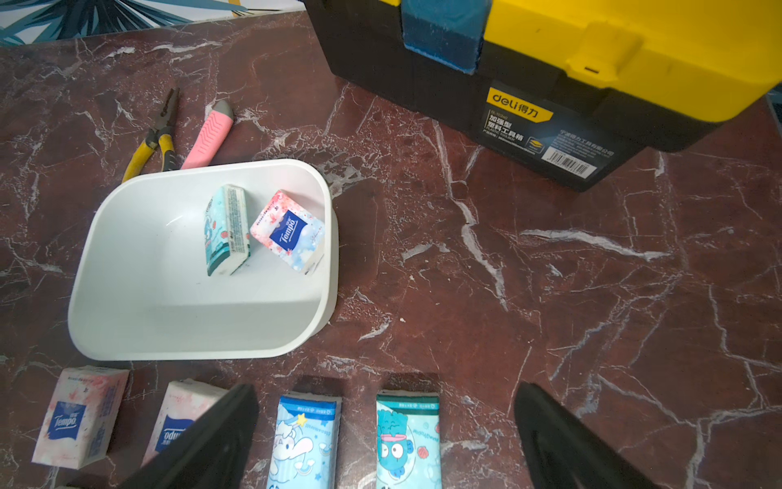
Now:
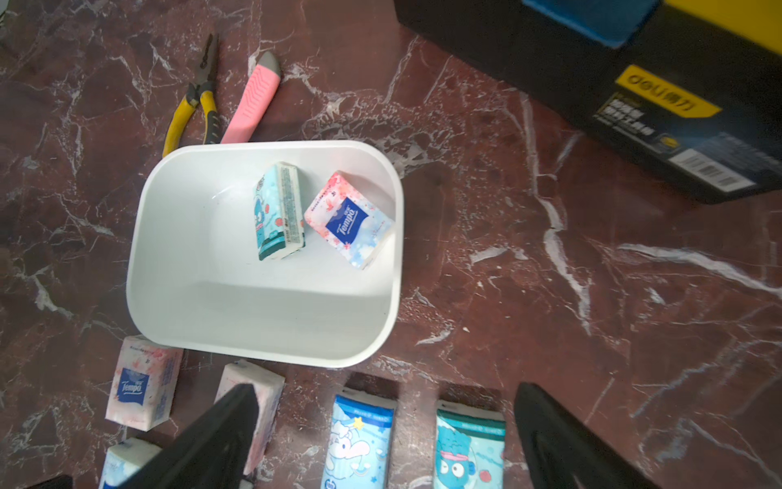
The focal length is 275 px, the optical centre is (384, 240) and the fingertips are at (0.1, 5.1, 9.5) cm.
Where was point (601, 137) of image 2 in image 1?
[495, 148]
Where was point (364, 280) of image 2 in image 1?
[306, 283]
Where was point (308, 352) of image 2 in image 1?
[248, 347]
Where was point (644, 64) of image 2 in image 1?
[497, 85]
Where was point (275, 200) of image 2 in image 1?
[221, 216]
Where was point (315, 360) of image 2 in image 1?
[251, 353]
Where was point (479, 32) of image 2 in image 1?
[389, 74]
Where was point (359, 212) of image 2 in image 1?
[298, 222]
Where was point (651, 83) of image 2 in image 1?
[507, 99]
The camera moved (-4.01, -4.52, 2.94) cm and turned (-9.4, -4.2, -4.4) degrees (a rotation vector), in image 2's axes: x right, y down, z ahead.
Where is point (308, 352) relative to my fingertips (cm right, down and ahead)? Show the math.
In image 1: (248, 347)
Lens distortion: small
Corrected for the turn = (248, 347) rotated by (9.4, 4.2, 4.4) degrees = (272, 286)
Parallax in y = 286 − 352 = -66 px
Pixels from centre = 286 − 240 = 46 px
Depth = (focal length × move down − pixels from centre × move ahead) ÷ parallax = (275 × (-4.52) − 46 × 2.94) ÷ (-66) = (-1243 − 135.24) ÷ (-66) = -1378.24 ÷ (-66) = 20.9 cm
Right of the camera ≈ -5.7 cm
Down from the camera ≈ 7.9 cm
From the fingertips = (right, down, depth) − fingertips = (-5.7, 7.9, 20.9) − (0.1, 5.1, 9.5) = (-5.8, 2.8, 11.4) cm
Between the fingers? no
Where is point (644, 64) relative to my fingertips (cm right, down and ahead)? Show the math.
In image 1: (497, 85)
Lens distortion: small
Corrected for the turn = (497, 85) rotated by (9.4, 4.2, 4.4) degrees = (552, 23)
Parallax in x = 552 − 644 = -92 px
Pixels from centre = 552 − 384 = 168 px
Depth = (focal length × move right − pixels from centre × move ahead) ÷ parallax = (275 × (-4.01) − 168 × 2.94) ÷ (-92) = (-1102.75 − 493.92) ÷ (-92) = -1596.67 ÷ (-92) = 17.4 cm
Right of the camera ≈ 16.6 cm
Down from the camera ≈ -10.5 cm
From the fingertips = (right, down, depth) − fingertips = (16.6, -10.5, 17.4) − (0.1, 5.1, 9.5) = (16.5, -15.6, 7.9) cm
Between the fingers? no
